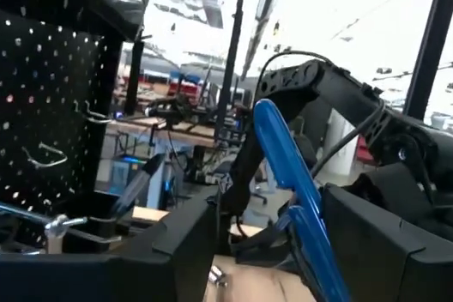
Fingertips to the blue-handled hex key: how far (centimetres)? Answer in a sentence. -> The distance separating the blue-handled hex key from the fingertips is 2.6 cm.
